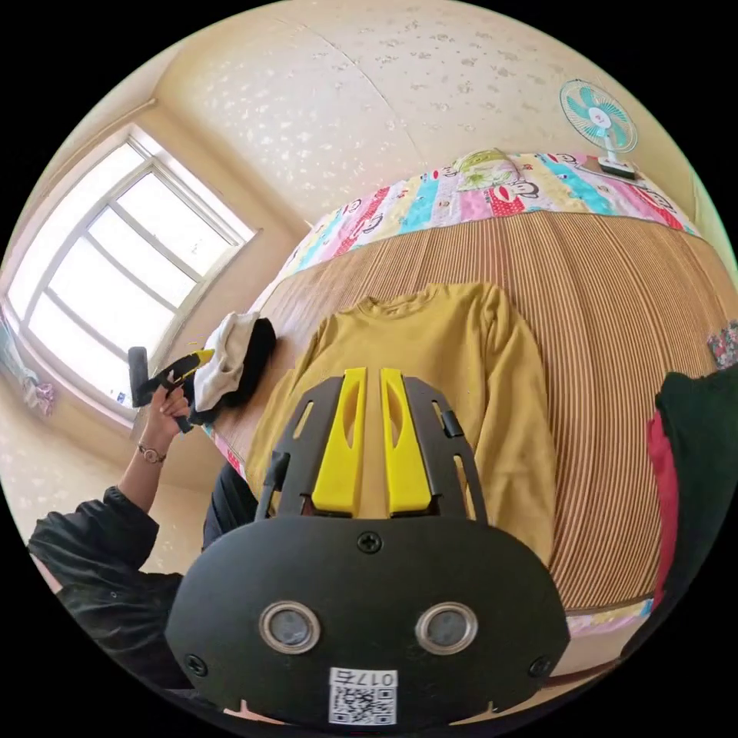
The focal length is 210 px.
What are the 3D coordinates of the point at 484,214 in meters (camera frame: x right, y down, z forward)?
(0.397, -0.560, 0.556)

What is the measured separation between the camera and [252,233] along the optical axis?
1.53 metres

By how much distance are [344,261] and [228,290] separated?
1317mm

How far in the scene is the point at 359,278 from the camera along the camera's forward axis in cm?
70.5

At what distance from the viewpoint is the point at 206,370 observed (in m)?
0.63

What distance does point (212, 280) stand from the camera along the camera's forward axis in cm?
140.5

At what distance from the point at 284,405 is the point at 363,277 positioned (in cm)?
48.5

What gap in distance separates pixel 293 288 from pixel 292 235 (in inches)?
48.58

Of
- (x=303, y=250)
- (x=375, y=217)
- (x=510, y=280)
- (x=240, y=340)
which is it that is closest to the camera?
(x=510, y=280)

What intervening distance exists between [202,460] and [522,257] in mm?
2351

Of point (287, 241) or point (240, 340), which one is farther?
point (287, 241)

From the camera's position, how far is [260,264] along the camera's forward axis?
165.4 centimetres

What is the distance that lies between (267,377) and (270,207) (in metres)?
1.87

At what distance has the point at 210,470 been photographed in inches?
59.59

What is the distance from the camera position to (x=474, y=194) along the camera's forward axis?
65.5cm

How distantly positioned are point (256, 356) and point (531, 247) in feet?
3.06

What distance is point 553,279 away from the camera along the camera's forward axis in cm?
33.1

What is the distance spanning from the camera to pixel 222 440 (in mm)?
693

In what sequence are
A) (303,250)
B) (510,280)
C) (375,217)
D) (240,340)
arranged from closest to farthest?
1. (510,280)
2. (240,340)
3. (375,217)
4. (303,250)

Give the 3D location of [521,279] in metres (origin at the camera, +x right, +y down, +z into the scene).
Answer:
(0.335, -0.215, 0.377)

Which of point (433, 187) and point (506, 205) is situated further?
point (433, 187)

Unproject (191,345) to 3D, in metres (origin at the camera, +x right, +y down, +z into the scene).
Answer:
(-1.460, -0.255, 1.388)

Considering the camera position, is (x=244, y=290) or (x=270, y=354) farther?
(x=244, y=290)
